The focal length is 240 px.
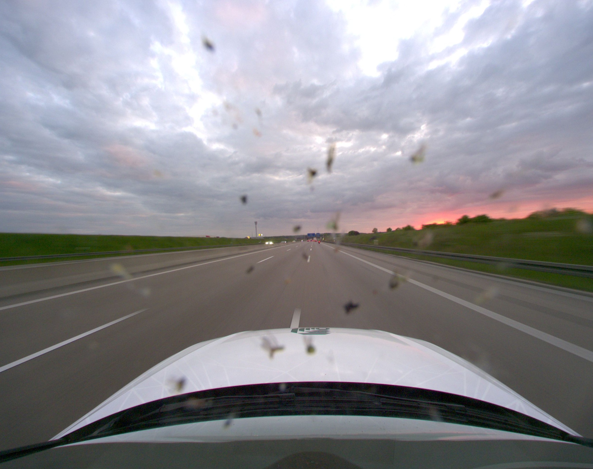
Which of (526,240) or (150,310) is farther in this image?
(526,240)

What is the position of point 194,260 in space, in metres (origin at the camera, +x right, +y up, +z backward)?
(-7.37, -1.87, -17.60)

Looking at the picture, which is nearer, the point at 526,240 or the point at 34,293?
the point at 34,293

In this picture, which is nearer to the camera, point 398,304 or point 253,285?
point 398,304

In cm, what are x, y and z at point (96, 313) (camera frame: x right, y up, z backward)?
(-425, -166, -523)

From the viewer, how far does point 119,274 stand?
35.9 feet

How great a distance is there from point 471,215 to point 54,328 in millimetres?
76934

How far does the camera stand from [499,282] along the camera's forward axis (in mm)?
7289

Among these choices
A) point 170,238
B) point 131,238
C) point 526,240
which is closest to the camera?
point 526,240

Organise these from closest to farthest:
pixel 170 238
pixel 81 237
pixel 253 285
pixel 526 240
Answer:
1. pixel 253 285
2. pixel 526 240
3. pixel 81 237
4. pixel 170 238

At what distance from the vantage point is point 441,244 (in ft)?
58.1

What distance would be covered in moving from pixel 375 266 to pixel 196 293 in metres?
8.75

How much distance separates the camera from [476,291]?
625 centimetres

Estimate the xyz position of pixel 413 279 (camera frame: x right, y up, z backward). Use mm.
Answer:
(4219, -1588, -8230)

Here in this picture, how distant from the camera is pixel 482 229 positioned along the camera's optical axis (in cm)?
1515

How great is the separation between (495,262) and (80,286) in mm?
15044

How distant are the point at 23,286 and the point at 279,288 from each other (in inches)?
304

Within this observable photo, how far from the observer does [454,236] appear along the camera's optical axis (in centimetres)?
1709

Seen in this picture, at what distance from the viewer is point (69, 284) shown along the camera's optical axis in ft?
28.6

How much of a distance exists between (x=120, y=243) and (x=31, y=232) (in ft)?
36.4

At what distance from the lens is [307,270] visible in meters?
11.2

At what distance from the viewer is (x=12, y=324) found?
470cm

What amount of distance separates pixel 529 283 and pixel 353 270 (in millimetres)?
6014
